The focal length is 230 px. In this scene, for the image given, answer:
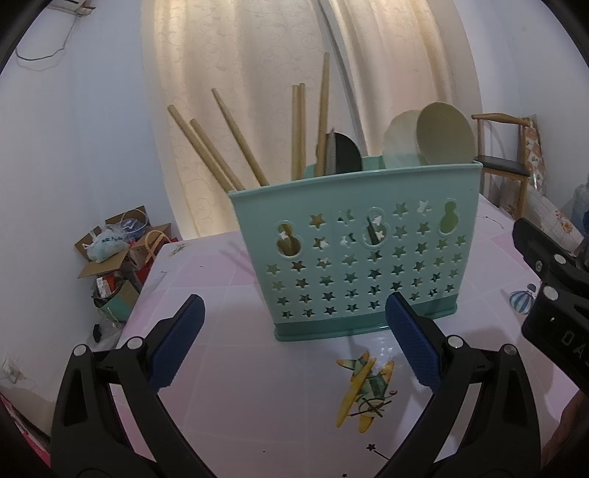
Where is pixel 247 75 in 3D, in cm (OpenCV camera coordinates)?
(-27.5, -93.7, 107.4)

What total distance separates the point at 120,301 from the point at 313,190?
3.694 feet

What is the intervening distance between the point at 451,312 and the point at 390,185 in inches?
5.19

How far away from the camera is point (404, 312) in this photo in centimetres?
8.9

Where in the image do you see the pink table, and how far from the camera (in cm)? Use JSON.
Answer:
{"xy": [258, 405], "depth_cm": 13.9}

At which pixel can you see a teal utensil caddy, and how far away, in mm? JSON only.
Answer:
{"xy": [361, 250], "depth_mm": 127}

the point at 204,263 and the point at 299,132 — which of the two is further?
the point at 204,263

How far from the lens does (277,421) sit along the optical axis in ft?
0.41

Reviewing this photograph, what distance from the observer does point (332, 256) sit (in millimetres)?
130

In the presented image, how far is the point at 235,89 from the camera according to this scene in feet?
3.62

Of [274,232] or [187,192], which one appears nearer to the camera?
[274,232]

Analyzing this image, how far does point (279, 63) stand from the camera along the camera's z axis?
1032 millimetres

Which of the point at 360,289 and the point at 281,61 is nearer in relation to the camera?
the point at 360,289

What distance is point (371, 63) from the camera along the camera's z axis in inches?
41.49

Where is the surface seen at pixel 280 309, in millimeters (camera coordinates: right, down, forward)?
(-10, 53, 154)

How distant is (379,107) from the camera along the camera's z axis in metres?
1.16

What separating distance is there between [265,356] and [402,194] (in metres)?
0.17

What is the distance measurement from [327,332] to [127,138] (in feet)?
4.88

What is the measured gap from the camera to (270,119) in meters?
1.14
